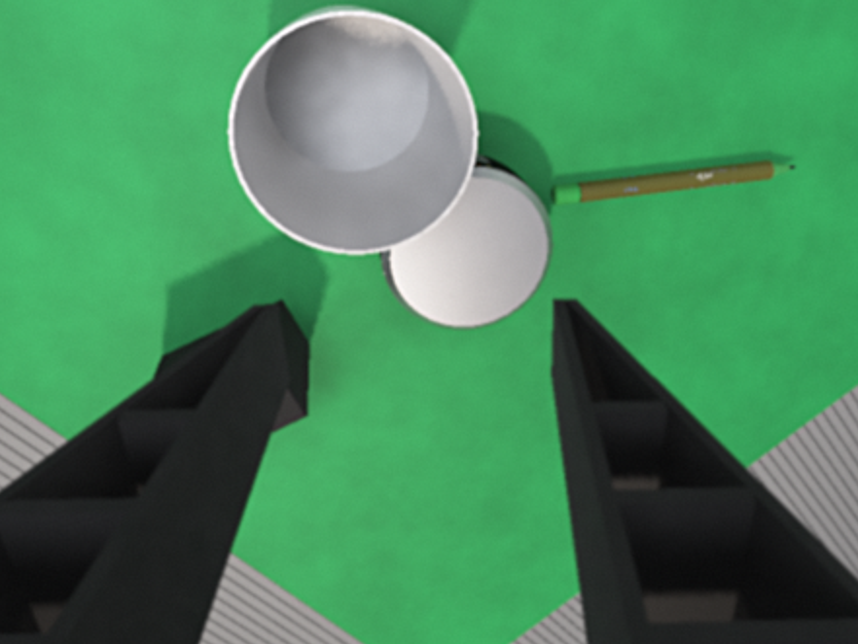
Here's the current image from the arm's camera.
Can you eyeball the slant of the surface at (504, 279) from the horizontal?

0°

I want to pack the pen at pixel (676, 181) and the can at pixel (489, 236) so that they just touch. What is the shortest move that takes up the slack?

0.9 cm

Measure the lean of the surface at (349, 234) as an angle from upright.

1°

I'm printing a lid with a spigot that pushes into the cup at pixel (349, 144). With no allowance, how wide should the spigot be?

8.2 cm

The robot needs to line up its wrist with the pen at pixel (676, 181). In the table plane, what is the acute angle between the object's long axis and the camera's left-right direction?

5°

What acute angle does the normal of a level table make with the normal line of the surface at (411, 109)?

0°

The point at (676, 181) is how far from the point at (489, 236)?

11.0 cm

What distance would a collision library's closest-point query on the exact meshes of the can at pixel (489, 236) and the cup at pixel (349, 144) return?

0.7 cm

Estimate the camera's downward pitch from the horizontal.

62°

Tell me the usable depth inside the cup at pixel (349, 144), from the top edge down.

9.9 cm

